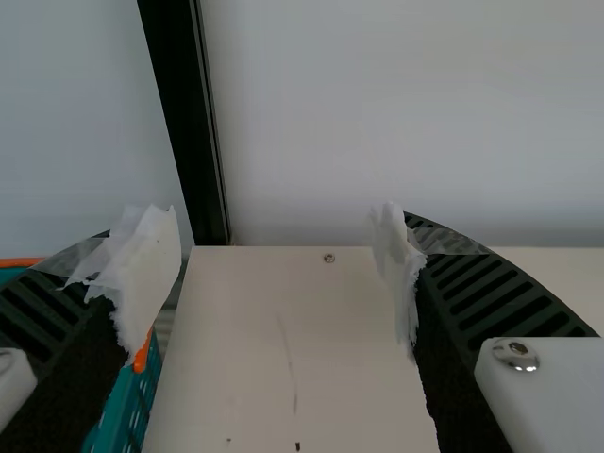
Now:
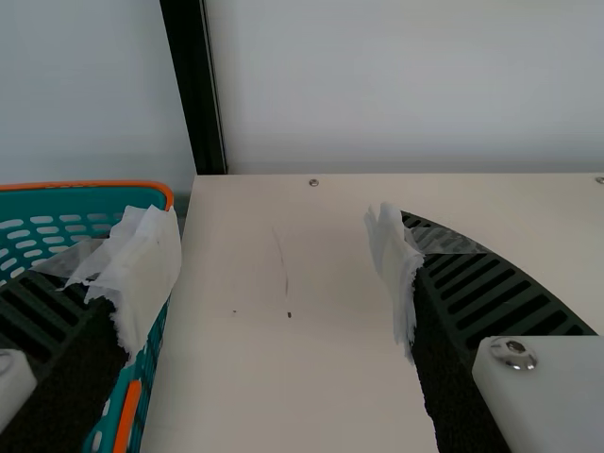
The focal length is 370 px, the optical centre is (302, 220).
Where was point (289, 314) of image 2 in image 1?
[298, 441]
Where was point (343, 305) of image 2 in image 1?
[366, 427]
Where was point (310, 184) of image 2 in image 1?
[325, 260]
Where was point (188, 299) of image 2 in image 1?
[173, 416]
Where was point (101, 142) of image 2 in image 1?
[87, 200]
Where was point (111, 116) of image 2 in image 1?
[99, 174]
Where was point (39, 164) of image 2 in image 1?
[17, 222]
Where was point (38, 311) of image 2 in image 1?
on the gripper
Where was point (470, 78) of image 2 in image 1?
[513, 138]
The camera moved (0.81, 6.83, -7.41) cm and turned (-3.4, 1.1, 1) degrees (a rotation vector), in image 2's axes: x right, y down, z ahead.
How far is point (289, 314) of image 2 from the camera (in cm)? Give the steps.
Same point in image 1: (298, 441)
Lens distortion: small
Without the rotation = (298, 441) rotated by (3.4, -1.1, -1) degrees = (295, 412)
Shift in y = 412 − 314 = 98 px
Pixels from centre = 412 − 220 = 192 px
Depth = (focal length × move down − pixels from centre × move ahead) ÷ shift = (370 × 6.83 − 192 × (-7.41)) ÷ 98 = (2527.1 − (-1422.72)) ÷ 98 = 3949.82 ÷ 98 = 40.3 cm
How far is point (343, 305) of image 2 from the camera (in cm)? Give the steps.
Same point in image 1: (366, 427)
Lens distortion: small
Without the rotation = (366, 427) rotated by (3.4, -1.1, -1) degrees = (360, 397)
Shift in y = 397 − 305 = 92 px
Pixels from centre = 397 − 220 = 177 px
Depth = (focal length × move down − pixels from centre × move ahead) ÷ shift = (370 × 6.83 − 177 × (-7.41)) ÷ 92 = (2527.1 − (-1311.57)) ÷ 92 = 3838.67 ÷ 92 = 41.7 cm
